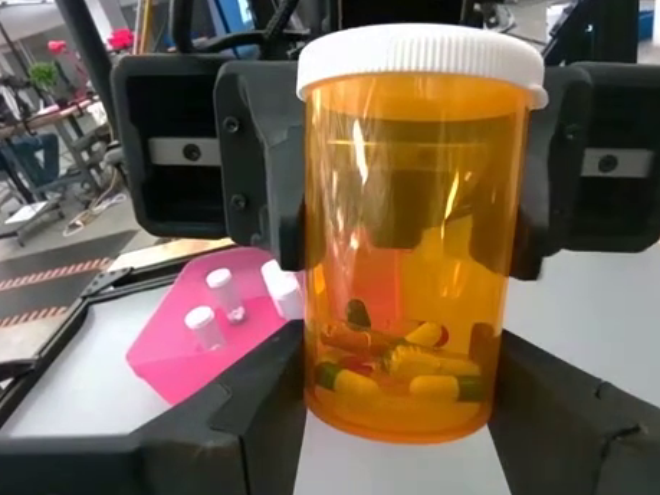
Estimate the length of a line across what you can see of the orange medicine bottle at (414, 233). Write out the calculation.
Physical size: about 3.8 cm
Endpoints: (306, 233), (514, 233)
Apparent size = 514 - 306 = 208 px
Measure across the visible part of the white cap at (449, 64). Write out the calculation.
Physical size: about 4.3 cm
Endpoints: (299, 58), (543, 69)
Apparent size = sqrt((543 - 299)^2 + (69 - 58)^2) = 244 px
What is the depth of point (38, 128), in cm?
397.4
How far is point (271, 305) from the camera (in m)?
0.55
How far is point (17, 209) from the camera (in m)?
4.04
